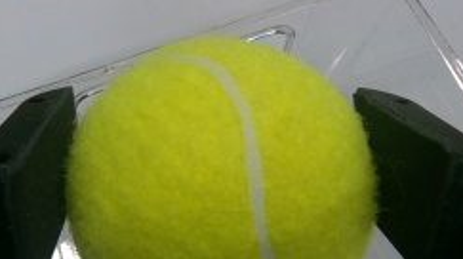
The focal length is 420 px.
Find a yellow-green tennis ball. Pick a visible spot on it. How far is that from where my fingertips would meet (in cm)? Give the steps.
Where the fingertips would meet: pixel (205, 134), depth ≈ 10.8 cm
Yellow-green tennis ball: pixel (221, 185), depth ≈ 7.7 cm
Forward = object depth - fingertip depth = 7.7 - 10.8 = -3.1 cm
Right of the fingertips ≈ 0.2 cm
Down from the fingertips ≈ 1.1 cm
Straight-line distance = √(forward² + right² + down²) = √((-3.1)² + 0.2² + 1.1²) = 3.3 cm
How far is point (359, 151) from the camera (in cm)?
9.1
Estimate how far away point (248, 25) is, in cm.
22.3
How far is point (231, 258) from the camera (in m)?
0.077
